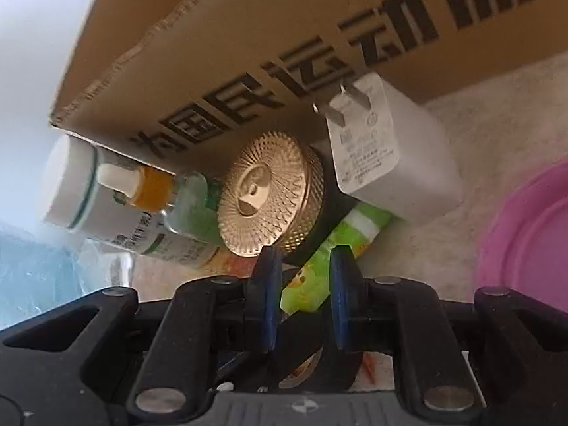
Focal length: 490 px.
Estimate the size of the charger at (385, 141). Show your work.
Actual size ≈ 6.0 cm
Edge pixels: (362, 76), (414, 222)
Size in pixels = sqrt((414 - 362)^2 + (222 - 76)^2) = 155 px
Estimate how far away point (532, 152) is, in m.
0.17
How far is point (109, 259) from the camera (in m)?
0.62
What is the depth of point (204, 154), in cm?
27.4
